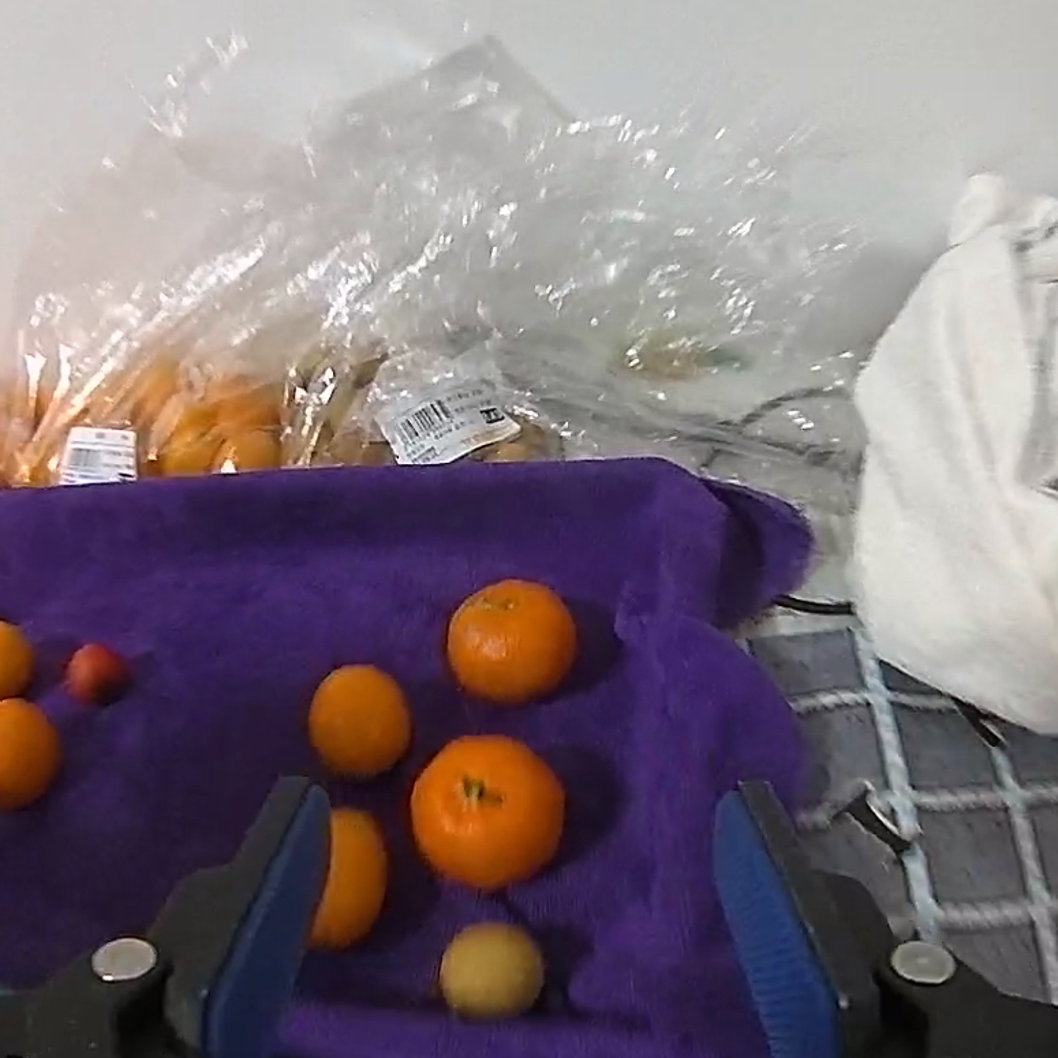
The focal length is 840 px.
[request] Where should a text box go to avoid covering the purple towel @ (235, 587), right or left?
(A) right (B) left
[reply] (A) right
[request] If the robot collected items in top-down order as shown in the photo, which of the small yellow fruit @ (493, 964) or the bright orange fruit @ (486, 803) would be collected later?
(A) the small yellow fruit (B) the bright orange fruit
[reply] (A) the small yellow fruit
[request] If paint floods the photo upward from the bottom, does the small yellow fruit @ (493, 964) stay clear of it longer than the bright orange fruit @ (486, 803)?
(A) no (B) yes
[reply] (A) no
